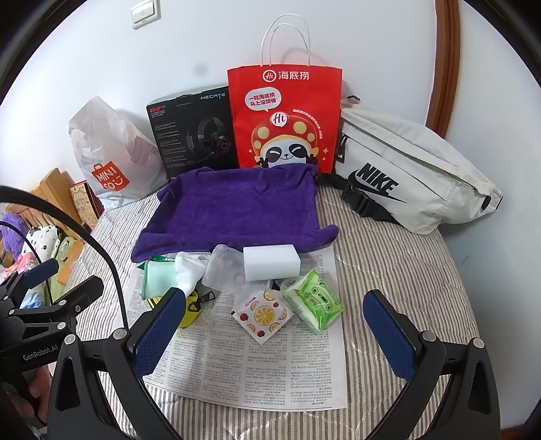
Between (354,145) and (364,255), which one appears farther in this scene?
(354,145)

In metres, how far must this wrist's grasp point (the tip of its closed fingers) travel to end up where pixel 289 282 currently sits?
0.179

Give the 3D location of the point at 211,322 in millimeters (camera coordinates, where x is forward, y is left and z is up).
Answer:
(278, 93, -136)

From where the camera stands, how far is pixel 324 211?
42.9 centimetres

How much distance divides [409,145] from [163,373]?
0.560 metres

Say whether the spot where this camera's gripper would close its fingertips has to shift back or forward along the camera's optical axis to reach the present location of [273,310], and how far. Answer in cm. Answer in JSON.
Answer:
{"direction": "forward", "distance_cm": 14.2}

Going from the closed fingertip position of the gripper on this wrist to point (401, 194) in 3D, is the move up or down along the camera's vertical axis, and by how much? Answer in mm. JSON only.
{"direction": "up", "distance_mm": 105}

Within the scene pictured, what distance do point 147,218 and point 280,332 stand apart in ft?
1.326

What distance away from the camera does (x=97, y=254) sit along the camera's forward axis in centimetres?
36.9

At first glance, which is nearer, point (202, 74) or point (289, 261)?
point (289, 261)

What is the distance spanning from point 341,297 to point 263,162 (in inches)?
13.34

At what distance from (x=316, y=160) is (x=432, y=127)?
40.6 cm

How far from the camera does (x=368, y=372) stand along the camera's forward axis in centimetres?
21.4

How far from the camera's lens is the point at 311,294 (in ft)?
0.859

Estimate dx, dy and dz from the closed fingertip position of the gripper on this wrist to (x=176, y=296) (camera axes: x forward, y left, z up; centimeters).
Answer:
(-3.4, 5.2, 0.2)

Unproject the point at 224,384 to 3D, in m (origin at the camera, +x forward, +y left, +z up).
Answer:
(0.213, 0.067, -0.203)

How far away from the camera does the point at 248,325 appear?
265 millimetres

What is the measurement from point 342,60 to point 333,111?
0.169 m

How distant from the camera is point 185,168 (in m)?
0.498

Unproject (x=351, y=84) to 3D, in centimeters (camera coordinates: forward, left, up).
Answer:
(40.9, -19.4, 36.9)

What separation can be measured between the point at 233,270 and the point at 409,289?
30.4cm

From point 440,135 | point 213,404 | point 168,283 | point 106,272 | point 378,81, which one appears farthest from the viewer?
point 440,135

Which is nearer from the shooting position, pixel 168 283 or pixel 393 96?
pixel 168 283

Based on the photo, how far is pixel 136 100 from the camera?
1.345 feet

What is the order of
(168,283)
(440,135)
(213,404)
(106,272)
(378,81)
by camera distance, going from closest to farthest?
1. (213,404)
2. (168,283)
3. (106,272)
4. (378,81)
5. (440,135)

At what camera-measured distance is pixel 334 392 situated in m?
0.197

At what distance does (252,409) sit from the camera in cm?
18.7
